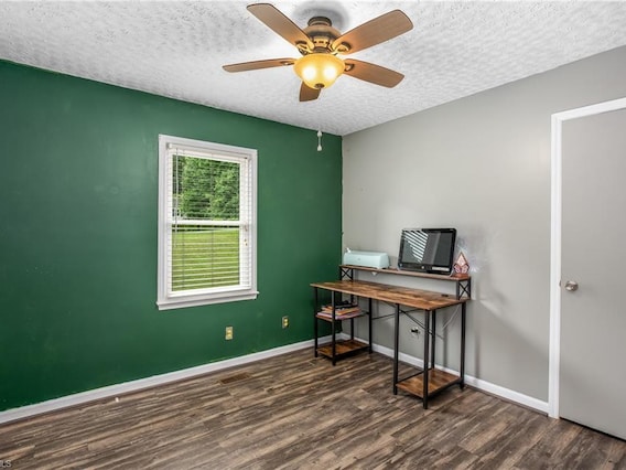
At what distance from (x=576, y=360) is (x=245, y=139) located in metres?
3.40

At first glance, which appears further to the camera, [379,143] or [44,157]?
[379,143]

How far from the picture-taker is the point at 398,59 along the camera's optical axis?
8.22ft

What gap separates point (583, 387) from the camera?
248 centimetres

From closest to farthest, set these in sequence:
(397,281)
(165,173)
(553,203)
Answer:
(553,203), (165,173), (397,281)

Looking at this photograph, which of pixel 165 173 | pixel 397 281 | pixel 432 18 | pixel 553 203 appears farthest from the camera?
pixel 397 281

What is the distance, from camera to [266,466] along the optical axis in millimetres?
2101

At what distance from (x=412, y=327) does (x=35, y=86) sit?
384 centimetres

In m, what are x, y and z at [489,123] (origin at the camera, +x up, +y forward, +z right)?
(0.95, 3.05, 1.51)

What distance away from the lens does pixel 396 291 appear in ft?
11.3

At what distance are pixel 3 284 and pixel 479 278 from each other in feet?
12.1

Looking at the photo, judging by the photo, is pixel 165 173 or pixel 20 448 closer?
pixel 20 448

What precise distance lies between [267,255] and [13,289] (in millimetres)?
2104

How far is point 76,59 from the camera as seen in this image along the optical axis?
8.41 ft

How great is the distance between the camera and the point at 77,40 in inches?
91.0

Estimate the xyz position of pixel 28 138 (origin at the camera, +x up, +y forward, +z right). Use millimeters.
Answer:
(713, 2682, -2104)

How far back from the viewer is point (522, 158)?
111 inches

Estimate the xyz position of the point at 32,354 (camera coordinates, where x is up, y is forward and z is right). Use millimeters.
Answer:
(-889, 2699, -2085)

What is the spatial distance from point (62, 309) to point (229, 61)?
7.45ft

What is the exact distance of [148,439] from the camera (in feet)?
7.79

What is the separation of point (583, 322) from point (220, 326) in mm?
3013

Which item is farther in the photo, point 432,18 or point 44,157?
point 44,157

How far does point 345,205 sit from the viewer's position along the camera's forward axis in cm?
450
